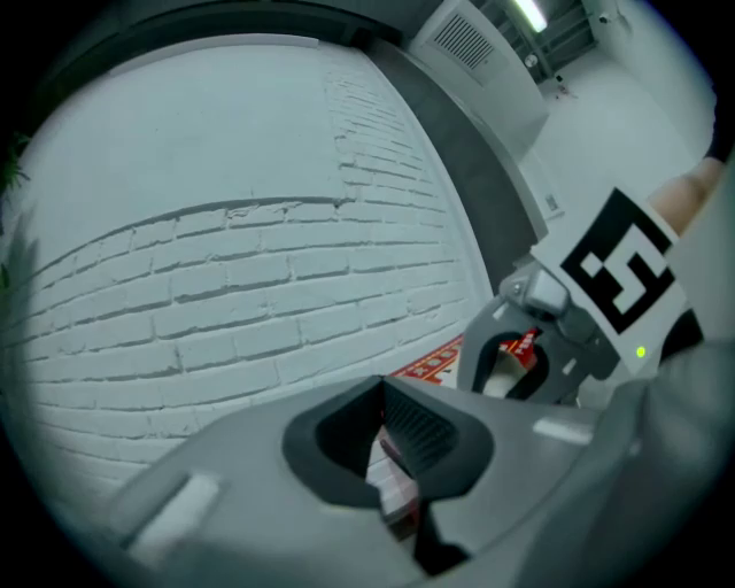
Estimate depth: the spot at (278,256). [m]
0.311 metres

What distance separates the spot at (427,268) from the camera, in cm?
47.3 centimetres

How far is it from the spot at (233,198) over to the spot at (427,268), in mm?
507 millimetres

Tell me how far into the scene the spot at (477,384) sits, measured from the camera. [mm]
124 millimetres

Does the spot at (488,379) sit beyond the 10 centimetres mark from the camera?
yes

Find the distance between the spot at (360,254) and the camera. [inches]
15.3 inches

